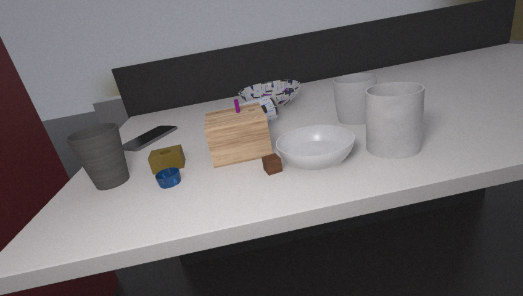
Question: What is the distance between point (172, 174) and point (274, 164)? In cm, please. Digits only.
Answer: 19

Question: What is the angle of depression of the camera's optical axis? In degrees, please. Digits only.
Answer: 23

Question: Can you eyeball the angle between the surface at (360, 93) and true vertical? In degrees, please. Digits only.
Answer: 1

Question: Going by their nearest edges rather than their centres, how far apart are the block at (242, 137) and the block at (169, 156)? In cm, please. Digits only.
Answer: 6

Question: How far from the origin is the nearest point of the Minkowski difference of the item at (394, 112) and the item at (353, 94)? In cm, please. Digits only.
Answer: 5

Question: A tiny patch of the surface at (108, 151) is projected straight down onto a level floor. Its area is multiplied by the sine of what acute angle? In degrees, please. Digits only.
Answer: 7

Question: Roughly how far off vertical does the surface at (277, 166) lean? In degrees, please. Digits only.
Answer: 0

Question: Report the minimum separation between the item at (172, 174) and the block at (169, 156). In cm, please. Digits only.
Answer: 3

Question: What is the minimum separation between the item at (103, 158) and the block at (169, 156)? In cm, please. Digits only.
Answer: 4

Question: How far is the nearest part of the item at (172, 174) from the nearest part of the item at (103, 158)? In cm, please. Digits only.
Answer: 8

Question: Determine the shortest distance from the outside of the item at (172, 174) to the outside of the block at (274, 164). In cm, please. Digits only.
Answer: 15

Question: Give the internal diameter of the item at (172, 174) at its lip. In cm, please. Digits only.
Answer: 4

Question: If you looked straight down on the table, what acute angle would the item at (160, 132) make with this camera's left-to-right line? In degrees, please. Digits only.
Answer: 63

